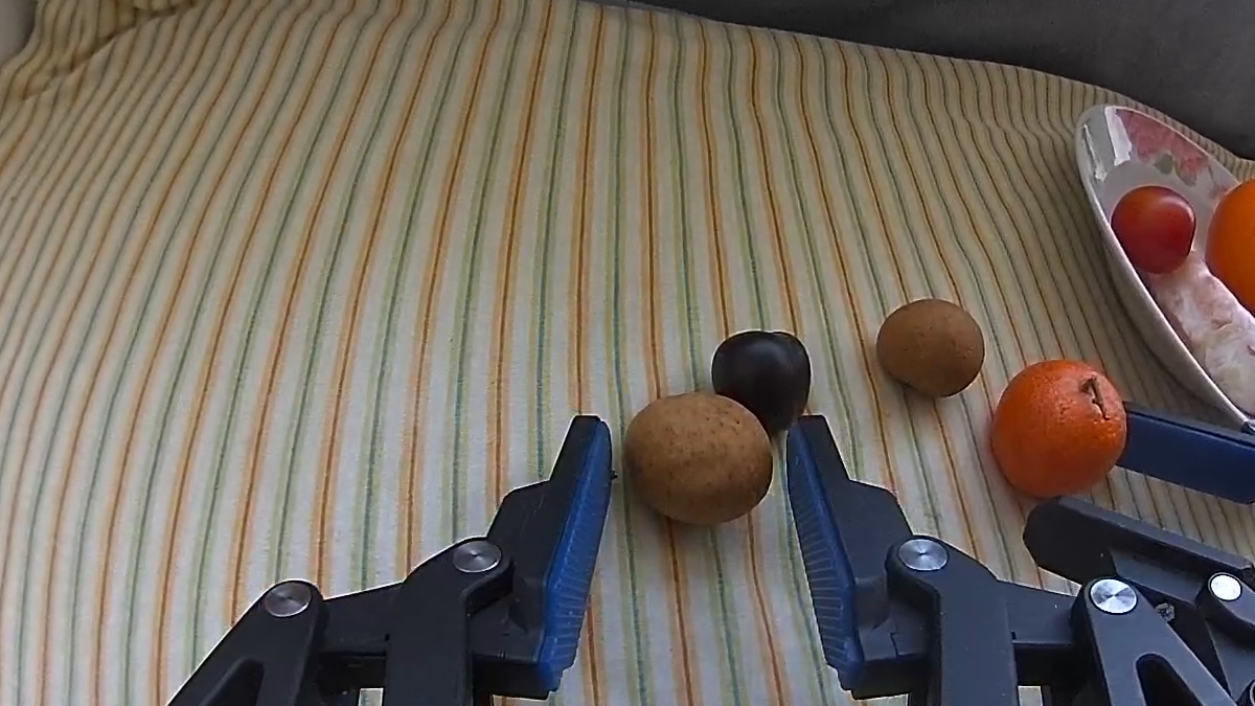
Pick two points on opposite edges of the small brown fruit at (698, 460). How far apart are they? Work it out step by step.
True span ≈ 2.5 cm
Opposite edges: (698, 393), (698, 524)
Span in the image = 524 - 393 = 131 px
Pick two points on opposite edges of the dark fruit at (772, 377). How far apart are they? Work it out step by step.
True span ≈ 2.3 cm
Opposite edges: (725, 340), (805, 403)
Span in the image = sqrt((805 - 725)^2 + (403 - 340)^2) = 102 px
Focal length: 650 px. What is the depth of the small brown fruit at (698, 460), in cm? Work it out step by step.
Distance from the camera = focal length * true span / span in the image = 650 * 2.5 / 131 = 12.4 cm
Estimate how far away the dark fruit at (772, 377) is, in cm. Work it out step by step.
Distance from the camera = focal length * true span / span in the image = 650 * 2.3 / 102 = 14.7 cm
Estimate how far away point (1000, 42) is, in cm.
26.4
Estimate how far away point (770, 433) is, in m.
0.14
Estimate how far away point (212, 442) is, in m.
0.10
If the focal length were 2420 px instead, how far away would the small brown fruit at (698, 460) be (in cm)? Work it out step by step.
Distance from the camera = focal length * true span / span in the image = 2420 * 2.5 / 131 = 46.2 cm
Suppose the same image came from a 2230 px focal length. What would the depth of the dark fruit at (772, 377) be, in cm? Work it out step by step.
Distance from the camera = focal length * true span / span in the image = 2230 * 2.3 / 102 = 50.3 cm
